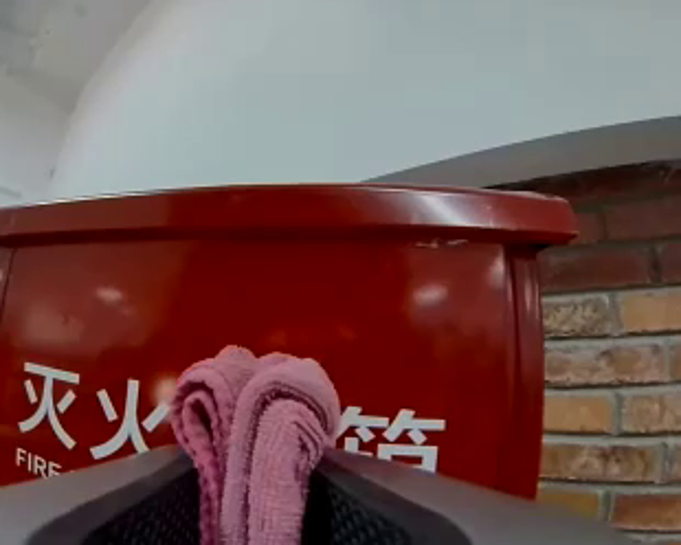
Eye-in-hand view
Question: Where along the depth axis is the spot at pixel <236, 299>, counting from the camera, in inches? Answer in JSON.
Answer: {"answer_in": 5.6}

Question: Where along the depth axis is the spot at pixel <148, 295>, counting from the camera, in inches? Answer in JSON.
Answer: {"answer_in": 5.6}

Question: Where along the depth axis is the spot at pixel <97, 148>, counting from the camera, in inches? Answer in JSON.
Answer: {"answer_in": 49.4}

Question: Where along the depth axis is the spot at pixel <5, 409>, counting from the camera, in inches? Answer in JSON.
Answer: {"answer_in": 4.8}

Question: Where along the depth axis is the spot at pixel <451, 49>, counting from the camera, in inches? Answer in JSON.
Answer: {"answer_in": 16.3}

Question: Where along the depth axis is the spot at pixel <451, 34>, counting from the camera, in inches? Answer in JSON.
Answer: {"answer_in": 16.4}

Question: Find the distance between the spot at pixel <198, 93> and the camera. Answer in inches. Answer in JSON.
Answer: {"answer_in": 30.4}

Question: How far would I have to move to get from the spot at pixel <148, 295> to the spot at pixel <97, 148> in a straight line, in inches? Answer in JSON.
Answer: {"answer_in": 64.9}

